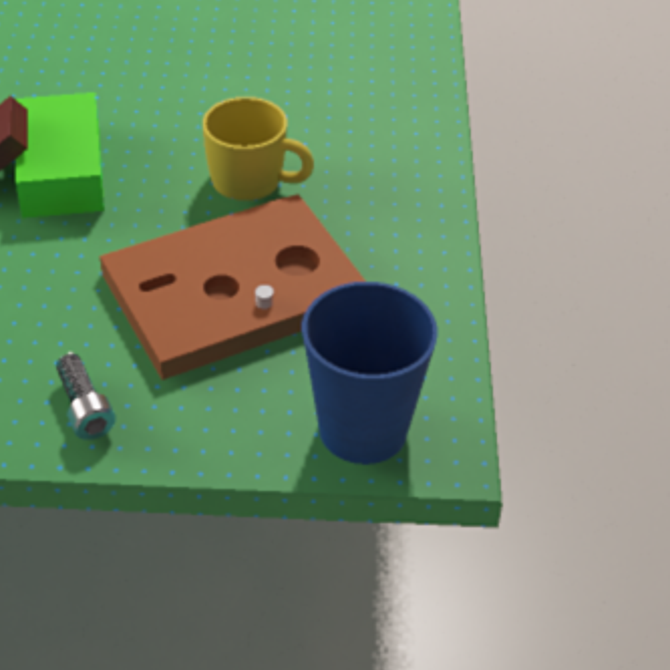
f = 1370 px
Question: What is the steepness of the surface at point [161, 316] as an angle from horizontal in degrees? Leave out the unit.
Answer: 0

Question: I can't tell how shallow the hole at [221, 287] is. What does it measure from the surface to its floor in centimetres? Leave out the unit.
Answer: 1.2

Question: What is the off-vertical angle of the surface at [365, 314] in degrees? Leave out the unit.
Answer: 8

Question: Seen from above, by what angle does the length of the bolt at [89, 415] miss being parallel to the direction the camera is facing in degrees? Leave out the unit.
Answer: 27

